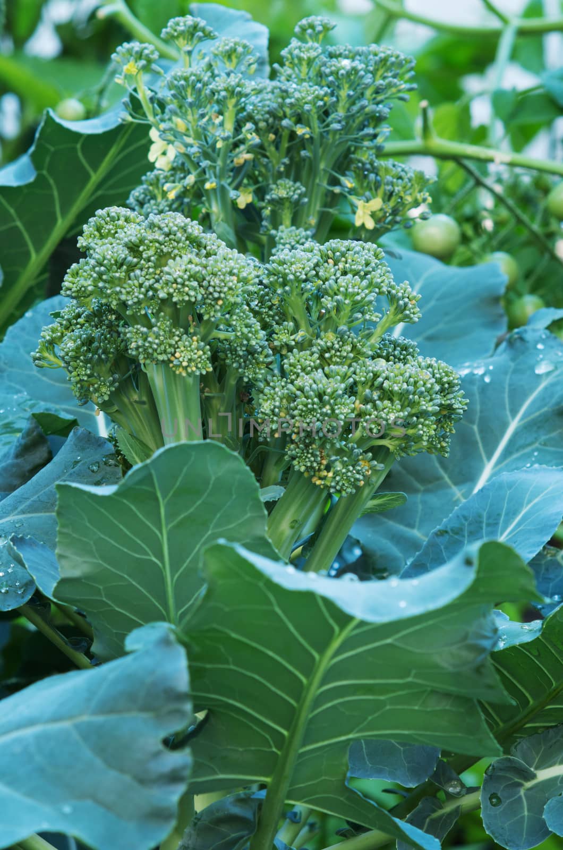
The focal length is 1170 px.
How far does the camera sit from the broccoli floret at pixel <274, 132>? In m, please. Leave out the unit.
0.467

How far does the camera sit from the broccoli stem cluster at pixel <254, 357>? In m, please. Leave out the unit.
0.410

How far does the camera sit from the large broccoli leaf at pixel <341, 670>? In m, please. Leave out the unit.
0.362

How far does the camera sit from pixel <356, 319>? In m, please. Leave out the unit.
0.417

